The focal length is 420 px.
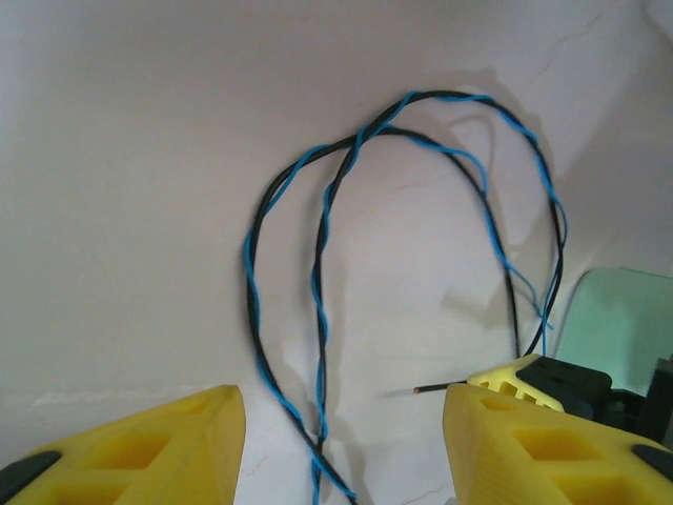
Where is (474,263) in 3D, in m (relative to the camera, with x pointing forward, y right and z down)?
(0.245, 0.082, 0.007)

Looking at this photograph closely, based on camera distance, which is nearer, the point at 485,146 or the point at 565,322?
the point at 485,146

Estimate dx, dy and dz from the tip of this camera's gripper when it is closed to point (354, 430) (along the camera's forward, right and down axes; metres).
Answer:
(0.124, 0.008, 0.060)

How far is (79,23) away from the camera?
0.129 metres

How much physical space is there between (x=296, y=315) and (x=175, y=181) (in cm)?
7.7

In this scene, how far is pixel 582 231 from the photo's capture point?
0.302 meters

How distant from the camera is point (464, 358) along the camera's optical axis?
10.02 inches

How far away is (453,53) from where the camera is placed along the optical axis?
210 mm

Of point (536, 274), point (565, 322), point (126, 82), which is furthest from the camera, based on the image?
point (565, 322)

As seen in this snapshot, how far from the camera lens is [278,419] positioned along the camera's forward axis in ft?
0.628

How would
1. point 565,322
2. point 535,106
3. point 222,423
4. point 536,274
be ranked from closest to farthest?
1. point 222,423
2. point 535,106
3. point 536,274
4. point 565,322

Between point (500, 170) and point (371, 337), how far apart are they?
12.4 centimetres

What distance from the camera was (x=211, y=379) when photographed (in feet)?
0.562

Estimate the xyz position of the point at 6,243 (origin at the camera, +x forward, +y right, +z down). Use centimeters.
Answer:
(12.8, -10.4, -0.3)

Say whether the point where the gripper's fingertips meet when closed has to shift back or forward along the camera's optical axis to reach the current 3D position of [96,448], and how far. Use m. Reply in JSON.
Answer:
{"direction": "back", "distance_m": 0.028}

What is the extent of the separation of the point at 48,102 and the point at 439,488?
0.943 ft

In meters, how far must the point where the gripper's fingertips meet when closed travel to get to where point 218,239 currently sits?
0.094

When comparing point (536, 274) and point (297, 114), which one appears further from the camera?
point (536, 274)

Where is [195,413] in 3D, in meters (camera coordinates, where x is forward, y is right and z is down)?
(0.077, -0.027, 0.030)

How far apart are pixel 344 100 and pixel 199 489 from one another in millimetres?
157

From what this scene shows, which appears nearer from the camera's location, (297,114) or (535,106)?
(297,114)

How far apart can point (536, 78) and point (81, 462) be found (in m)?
0.279

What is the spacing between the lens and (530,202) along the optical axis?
0.263 m

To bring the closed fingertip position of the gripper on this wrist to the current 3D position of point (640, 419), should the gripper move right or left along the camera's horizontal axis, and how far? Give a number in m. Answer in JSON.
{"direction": "right", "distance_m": 0.119}

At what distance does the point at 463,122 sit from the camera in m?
0.221

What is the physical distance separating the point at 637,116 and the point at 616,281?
5.20 inches

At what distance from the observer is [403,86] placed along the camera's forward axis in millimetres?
197
